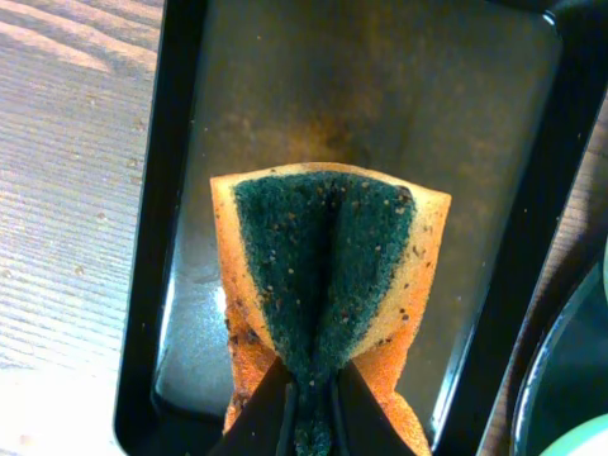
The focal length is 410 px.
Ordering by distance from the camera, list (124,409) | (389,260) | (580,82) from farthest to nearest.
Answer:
(124,409) → (580,82) → (389,260)

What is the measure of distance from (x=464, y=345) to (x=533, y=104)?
0.14 metres

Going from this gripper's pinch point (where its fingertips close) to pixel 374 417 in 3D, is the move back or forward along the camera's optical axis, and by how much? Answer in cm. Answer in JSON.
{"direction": "back", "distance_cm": 3.1}

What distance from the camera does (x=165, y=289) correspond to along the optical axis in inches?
9.05

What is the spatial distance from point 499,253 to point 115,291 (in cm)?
21.8

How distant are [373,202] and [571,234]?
7.52 inches

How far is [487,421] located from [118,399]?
19.1 cm

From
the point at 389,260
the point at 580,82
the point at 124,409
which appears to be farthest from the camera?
the point at 124,409

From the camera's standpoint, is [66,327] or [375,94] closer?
[375,94]

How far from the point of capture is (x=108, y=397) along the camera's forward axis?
0.831 ft

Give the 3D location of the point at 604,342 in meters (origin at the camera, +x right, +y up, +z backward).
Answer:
(0.174, -0.066, -0.231)

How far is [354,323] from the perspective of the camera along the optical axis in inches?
3.31

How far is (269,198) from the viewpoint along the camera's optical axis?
0.09 meters

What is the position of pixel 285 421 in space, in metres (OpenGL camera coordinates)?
(-0.003, -0.030, -0.064)

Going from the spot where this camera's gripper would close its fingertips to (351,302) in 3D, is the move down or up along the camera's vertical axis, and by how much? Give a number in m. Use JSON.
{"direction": "up", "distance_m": 0.019}

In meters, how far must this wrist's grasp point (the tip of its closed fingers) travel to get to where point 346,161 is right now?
0.14

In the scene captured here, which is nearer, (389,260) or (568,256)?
(389,260)

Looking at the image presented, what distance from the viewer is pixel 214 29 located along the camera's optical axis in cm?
20.4

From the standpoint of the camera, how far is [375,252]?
0.280ft

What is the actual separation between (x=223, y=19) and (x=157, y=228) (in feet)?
0.36

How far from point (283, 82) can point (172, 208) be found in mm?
87

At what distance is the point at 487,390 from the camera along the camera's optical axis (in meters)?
0.22

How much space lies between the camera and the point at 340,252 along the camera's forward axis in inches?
3.41

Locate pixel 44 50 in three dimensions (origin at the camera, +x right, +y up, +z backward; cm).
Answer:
(-13.3, 9.1, -21.2)

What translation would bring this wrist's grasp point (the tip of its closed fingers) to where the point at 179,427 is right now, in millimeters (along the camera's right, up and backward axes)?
(-74, -82, -144)

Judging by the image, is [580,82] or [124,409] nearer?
[580,82]

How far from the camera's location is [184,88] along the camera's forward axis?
0.653 ft
